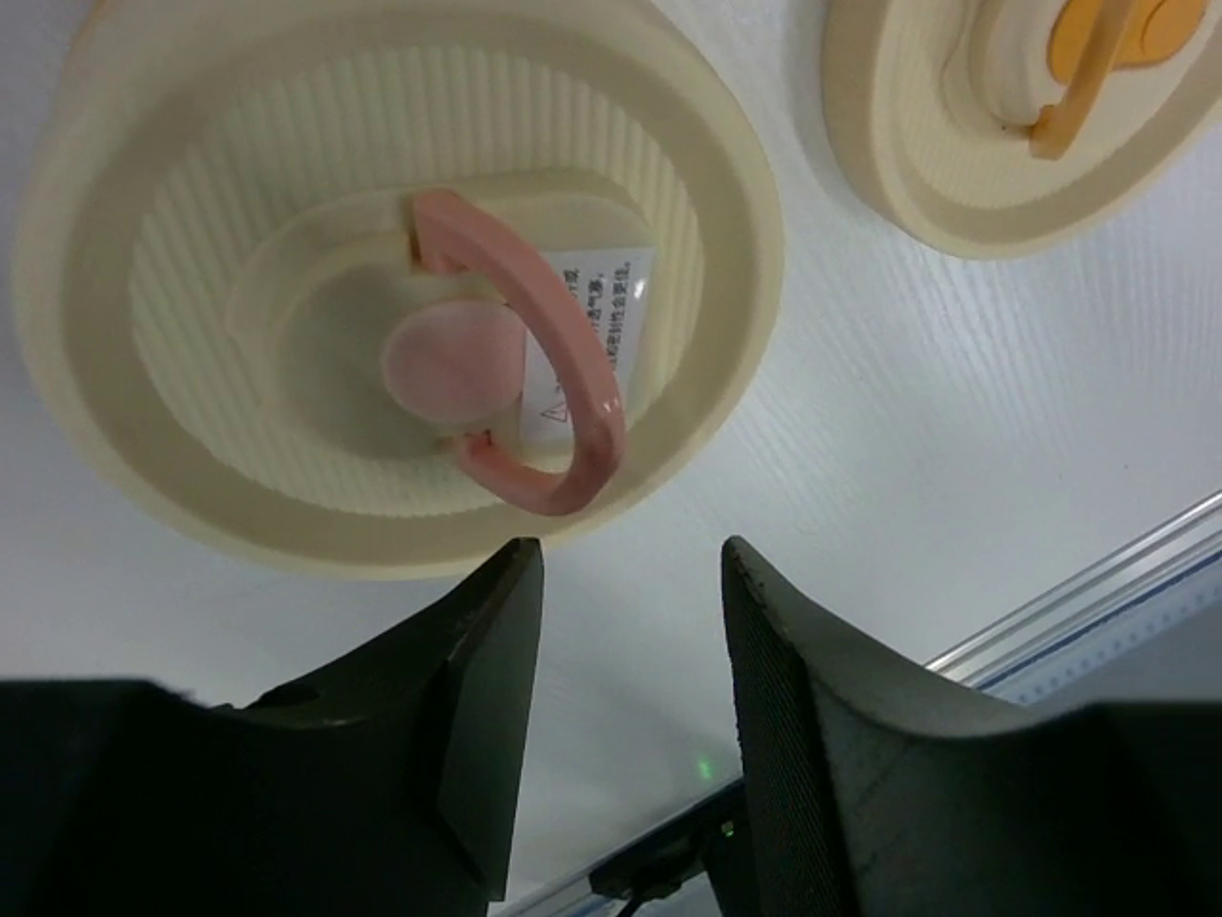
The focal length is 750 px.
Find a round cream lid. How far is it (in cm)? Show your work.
Pixel: (222, 285)
Opposite edges: (16, 289), (778, 289)
Span in pixels = 778 - 16 = 762 px
Actual span ~ 11.4 cm
Distance from the camera = focal length * actual span / span in pixels = 750 * 11.4 / 762 = 11.2 cm
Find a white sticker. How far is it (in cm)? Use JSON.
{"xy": [608, 277], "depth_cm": 11.9}
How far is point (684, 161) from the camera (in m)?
0.114
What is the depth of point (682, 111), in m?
0.109
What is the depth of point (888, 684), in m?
0.077
